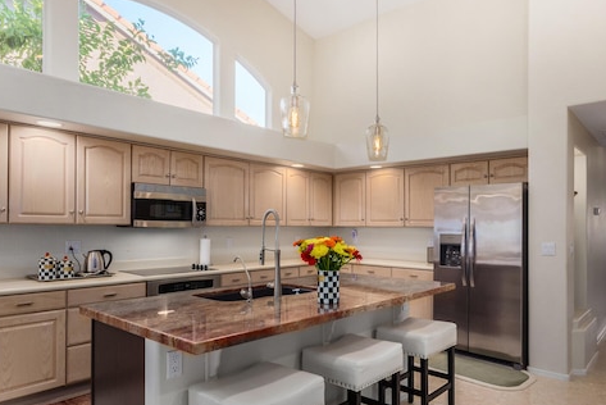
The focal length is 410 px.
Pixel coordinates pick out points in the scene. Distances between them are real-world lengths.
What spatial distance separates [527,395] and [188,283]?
125 inches

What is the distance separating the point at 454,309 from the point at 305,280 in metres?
1.86

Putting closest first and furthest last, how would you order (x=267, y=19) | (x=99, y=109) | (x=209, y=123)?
(x=99, y=109) → (x=209, y=123) → (x=267, y=19)

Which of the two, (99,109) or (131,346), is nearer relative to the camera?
(131,346)

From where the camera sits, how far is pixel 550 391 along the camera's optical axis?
3.24 metres

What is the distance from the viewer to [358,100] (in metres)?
6.02

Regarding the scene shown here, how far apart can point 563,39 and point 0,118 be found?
474 centimetres

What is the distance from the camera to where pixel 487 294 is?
13.1 feet

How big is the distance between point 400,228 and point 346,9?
3.08m

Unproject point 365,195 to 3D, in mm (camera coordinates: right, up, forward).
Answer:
(889, 92, 5748)

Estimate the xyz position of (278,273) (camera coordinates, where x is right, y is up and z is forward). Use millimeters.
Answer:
(-141, -430, 2474)

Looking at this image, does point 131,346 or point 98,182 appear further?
point 98,182

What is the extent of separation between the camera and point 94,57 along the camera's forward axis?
4225mm

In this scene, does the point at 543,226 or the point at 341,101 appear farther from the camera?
the point at 341,101

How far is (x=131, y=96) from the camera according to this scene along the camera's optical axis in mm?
3872

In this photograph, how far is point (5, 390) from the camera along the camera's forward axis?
3053 mm

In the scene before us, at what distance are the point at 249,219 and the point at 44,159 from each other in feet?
7.12

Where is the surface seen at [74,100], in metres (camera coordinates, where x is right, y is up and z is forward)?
(-1.82, 0.81, 3.51)

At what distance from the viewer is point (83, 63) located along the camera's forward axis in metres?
4.14

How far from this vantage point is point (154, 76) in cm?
466

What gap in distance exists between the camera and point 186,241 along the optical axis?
15.9ft

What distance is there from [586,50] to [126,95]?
407 cm

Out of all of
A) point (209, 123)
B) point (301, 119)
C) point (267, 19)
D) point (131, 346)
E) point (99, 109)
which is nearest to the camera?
point (131, 346)
